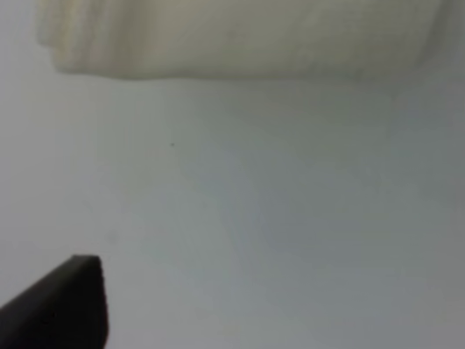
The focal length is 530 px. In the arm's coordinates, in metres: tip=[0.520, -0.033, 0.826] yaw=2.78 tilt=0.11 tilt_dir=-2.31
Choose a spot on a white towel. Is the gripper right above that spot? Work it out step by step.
White towel: at (135, 4)
Going straight down, the gripper lands at: (272, 157)
Offset right in the image: about -0.036 m
Offset up in the image: about 0.057 m
Image right, in the arm's axes = (cos(yaw), sin(yaw)) = (cos(2.78), sin(2.78)) = (-0.935, 0.354)
Image up, in the arm's axes = (-sin(yaw), cos(yaw)) = (-0.354, -0.935)
Move = offset right * image right + offset up * image up = -0.036 * (-0.935, 0.354) + 0.057 * (-0.354, -0.935) = (0.013, -0.066) m
Target = tip + move = (0.520, -0.033) + (0.013, -0.066) = (0.533, -0.099) m
Distance to move = sqrt(0.013^2 + (-0.066)^2) = 0.067 m
Lined up (within 0.02 m)? 0.067 >= 0.02, so no
